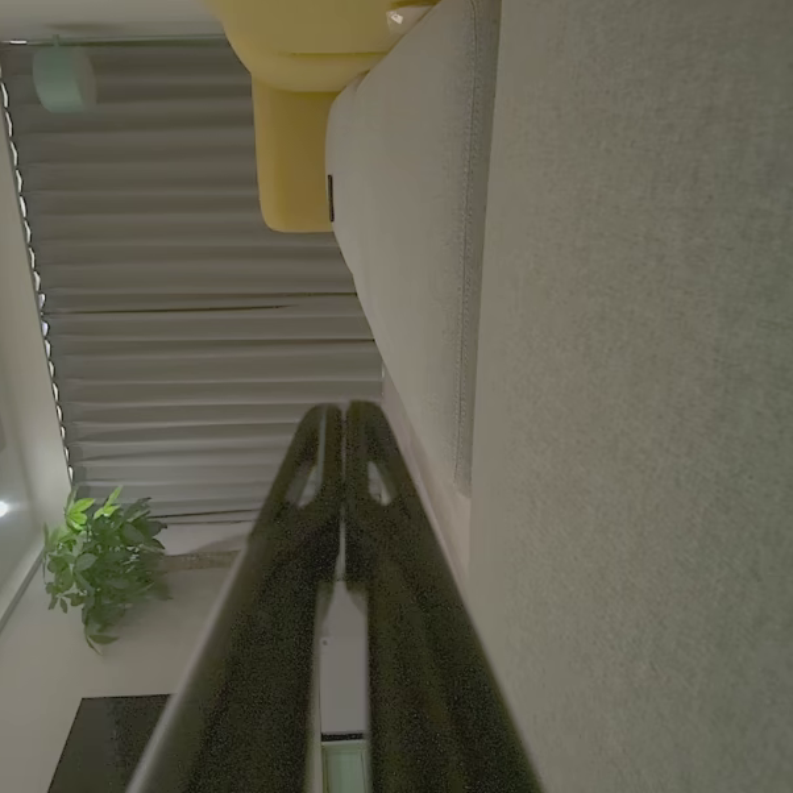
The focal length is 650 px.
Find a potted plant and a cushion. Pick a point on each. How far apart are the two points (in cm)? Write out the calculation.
Potted plant: pixel (104, 573), depth ≈ 353.8 cm
Cushion: pixel (432, 231), depth ≈ 69.1 cm
Difference in the image plane ≈ 186.2 cm
Depth difference = 353.8 − 69.1 = 284.7 cm
Total distance = √(difference in the image plane² + depth difference²) = √(186.2² + 284.7²) = 340.2 cm
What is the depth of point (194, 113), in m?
3.693
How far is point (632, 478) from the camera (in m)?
0.219
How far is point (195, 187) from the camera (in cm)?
383.1
